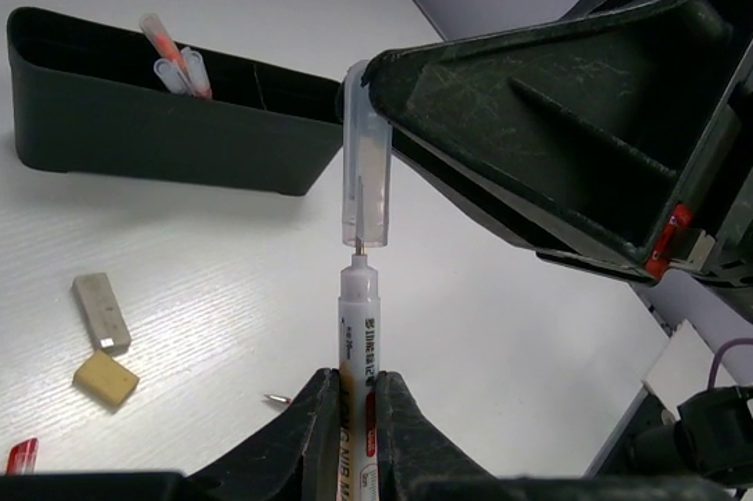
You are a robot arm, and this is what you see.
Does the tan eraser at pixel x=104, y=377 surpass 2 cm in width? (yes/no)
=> yes
